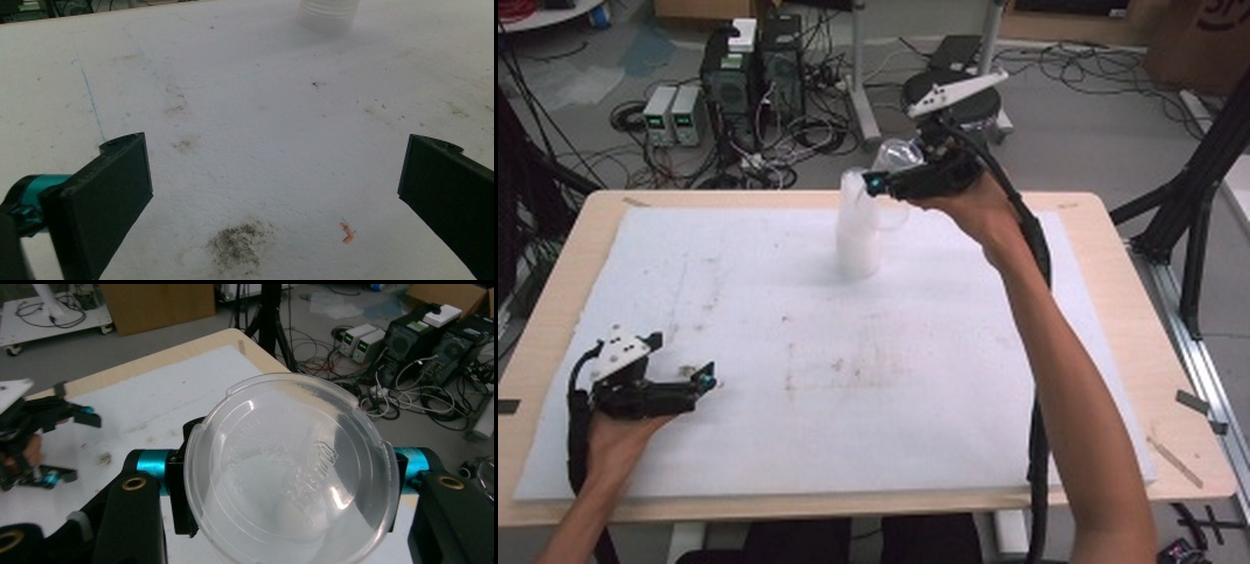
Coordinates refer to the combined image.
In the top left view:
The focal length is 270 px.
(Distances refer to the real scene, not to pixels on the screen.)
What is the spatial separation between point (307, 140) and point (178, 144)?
3.38 inches

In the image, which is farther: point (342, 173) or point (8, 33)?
point (8, 33)

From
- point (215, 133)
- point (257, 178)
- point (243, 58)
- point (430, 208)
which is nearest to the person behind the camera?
point (430, 208)

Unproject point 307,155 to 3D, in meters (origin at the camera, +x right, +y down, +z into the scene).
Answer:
(0.039, 0.010, 0.169)

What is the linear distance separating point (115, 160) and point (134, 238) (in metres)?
0.07

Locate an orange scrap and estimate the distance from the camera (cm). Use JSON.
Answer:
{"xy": [348, 236], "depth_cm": 13.0}

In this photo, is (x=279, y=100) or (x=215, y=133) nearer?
(x=215, y=133)

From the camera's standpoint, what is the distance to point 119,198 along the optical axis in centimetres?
7.3

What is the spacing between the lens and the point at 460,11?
408 millimetres

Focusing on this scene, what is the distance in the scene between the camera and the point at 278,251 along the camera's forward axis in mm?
124

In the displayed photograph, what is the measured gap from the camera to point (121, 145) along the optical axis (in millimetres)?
82

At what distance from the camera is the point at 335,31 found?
317mm

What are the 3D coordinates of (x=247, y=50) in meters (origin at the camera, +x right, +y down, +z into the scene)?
(0.001, -0.093, 0.274)

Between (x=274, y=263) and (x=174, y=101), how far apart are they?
0.456 feet

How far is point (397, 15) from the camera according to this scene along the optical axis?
38.2cm

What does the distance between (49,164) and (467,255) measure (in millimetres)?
195

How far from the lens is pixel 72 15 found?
4.199 ft

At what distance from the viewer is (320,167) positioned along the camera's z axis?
163mm
